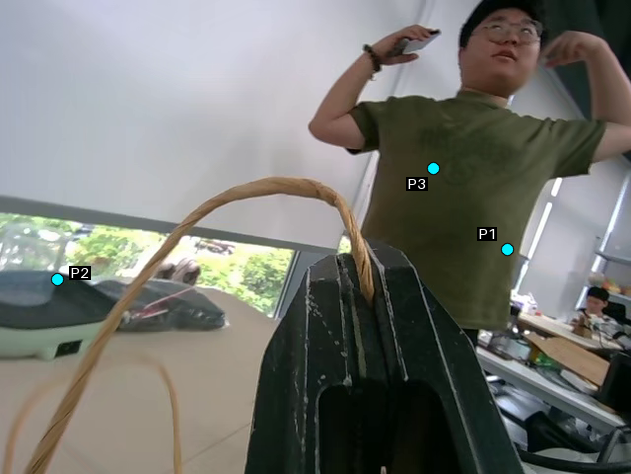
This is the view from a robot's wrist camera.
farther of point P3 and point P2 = Point P3
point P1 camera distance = 37 in
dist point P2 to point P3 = 31 in
